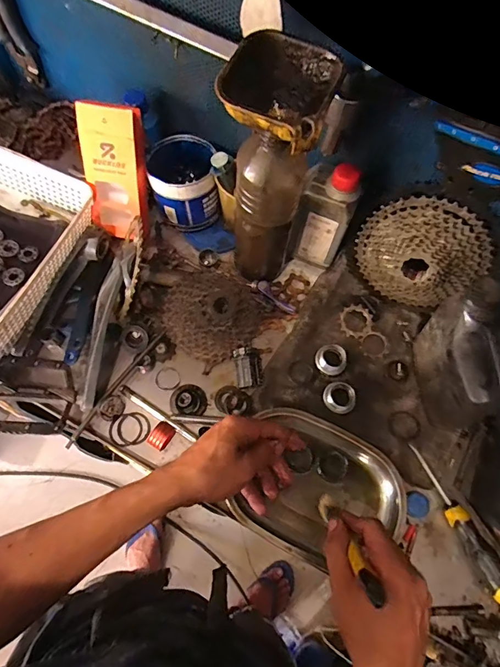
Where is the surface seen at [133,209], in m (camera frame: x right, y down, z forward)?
(-0.168, -0.179, 0.598)

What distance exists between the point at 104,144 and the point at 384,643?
0.623 meters

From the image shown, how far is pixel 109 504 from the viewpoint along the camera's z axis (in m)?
0.373

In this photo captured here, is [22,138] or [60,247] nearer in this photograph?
[60,247]

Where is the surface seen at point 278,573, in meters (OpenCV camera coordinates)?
(0.082, 0.699, 1.213)

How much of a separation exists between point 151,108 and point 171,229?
16.9cm

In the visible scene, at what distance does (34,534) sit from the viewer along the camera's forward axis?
353 millimetres

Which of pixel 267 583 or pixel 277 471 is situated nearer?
pixel 277 471

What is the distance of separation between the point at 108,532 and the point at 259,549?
3.280ft

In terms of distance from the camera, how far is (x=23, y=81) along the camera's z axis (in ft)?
2.184

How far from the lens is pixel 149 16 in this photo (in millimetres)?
443

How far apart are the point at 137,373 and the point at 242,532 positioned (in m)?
0.893

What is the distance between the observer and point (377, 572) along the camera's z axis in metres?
0.370

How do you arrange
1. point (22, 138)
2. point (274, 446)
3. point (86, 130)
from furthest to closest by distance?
point (22, 138)
point (86, 130)
point (274, 446)

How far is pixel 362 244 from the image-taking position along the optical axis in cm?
56.8

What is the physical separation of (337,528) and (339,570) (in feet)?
0.126

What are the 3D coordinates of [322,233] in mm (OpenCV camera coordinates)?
(97, -134, 558)

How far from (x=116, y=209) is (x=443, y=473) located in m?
0.591

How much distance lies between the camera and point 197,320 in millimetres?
556

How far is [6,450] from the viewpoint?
4.337ft

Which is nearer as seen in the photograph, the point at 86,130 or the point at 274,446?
the point at 274,446

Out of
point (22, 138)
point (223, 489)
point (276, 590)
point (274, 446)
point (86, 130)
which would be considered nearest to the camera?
point (223, 489)

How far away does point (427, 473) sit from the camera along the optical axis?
536mm
